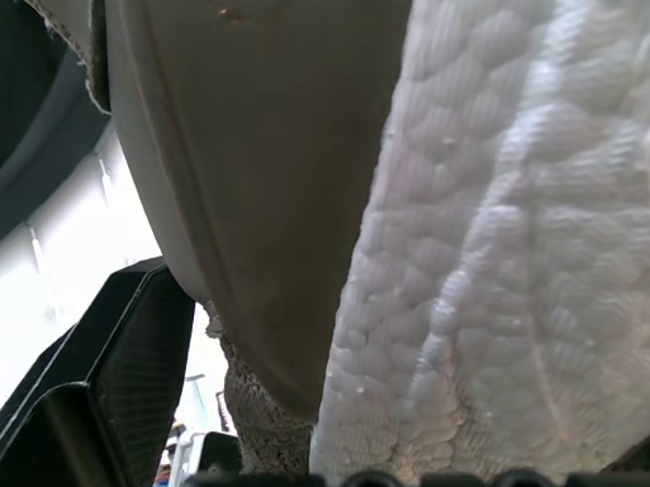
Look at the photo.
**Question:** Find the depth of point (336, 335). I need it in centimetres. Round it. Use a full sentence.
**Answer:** In camera coordinates, point (336, 335) has a depth of 6 cm.

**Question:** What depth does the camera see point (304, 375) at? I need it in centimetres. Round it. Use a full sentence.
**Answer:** From the viewpoint of this photo, point (304, 375) is 7 cm away.

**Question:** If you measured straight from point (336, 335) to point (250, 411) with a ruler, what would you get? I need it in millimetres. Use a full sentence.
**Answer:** From point (336, 335) to point (250, 411) it is 26 mm.

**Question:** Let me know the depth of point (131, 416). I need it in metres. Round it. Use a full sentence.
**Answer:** The distance between the lens and point (131, 416) is 0.07 m.

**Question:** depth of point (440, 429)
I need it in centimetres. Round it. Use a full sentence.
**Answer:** Point (440, 429) has a depth from the camera of 6 cm.

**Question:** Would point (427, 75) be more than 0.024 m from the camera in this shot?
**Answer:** yep

